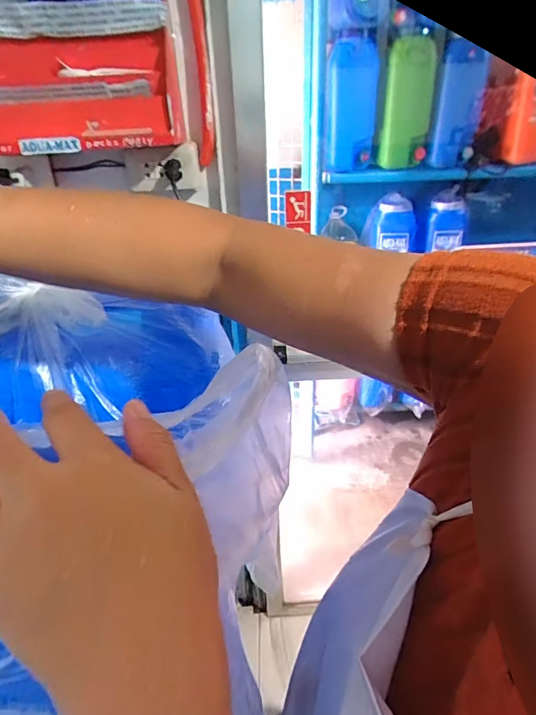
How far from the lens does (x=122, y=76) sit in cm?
62.8

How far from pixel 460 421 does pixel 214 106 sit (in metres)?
0.690

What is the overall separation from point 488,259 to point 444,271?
24mm

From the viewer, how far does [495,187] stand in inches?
73.24

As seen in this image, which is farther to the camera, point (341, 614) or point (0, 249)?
point (341, 614)

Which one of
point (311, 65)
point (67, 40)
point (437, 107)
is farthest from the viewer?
point (437, 107)

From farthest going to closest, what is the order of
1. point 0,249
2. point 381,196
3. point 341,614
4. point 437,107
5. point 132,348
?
point 381,196 → point 437,107 → point 132,348 → point 341,614 → point 0,249

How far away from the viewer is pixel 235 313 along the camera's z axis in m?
0.327

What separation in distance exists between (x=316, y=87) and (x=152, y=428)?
158.2 cm

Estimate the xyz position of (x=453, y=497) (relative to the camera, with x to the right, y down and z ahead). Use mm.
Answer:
(106, 80, 240)

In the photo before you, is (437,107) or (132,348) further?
(437,107)

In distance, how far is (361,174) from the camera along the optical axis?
1657 millimetres

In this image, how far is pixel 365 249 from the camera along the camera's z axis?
284 mm

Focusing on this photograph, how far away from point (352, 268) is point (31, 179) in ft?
2.274

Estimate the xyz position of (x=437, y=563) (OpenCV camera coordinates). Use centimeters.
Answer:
(9.4, 11.5, 23.4)

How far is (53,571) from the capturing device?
0.488ft

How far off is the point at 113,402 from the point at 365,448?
1880 mm

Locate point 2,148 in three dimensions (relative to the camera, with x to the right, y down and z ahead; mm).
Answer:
(-395, -312, 626)

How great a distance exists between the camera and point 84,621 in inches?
5.82

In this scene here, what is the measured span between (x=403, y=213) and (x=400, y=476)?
118.6 centimetres

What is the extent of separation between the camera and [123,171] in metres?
0.765

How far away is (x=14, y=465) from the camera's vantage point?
0.168 metres

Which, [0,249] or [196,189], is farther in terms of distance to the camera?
[196,189]
